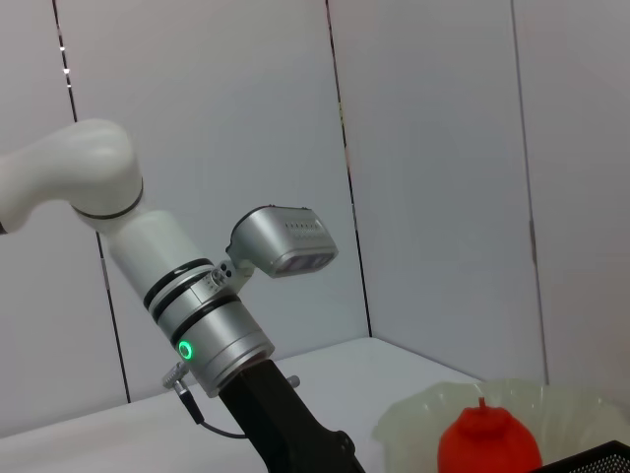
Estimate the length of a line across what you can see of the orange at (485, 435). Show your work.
Physical size ~ 7.5 cm
Opposite edges: (442, 435), (533, 435)
Size in pixels = 533 - 442 = 91 px
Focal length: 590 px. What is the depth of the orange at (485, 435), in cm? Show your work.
Distance from the camera = focal length * physical size / size in pixels = 590 * 7.5 / 91 = 48.6 cm
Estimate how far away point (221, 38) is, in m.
0.894
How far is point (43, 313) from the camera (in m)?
0.822
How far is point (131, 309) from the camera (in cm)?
87.1
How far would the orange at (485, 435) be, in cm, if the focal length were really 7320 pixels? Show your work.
Distance from the camera = focal length * physical size / size in pixels = 7320 * 7.5 / 91 = 603.3 cm
